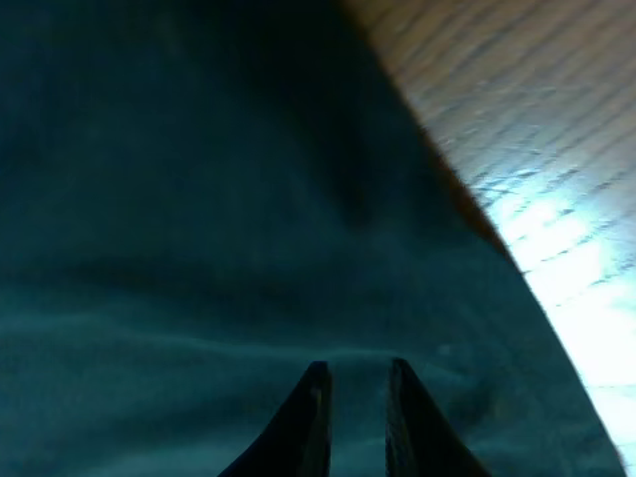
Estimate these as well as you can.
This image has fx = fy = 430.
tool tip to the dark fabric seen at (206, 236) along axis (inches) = 1.5
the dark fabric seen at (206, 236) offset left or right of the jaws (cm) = 4.3 left
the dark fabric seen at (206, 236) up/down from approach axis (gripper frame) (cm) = 2.0 up
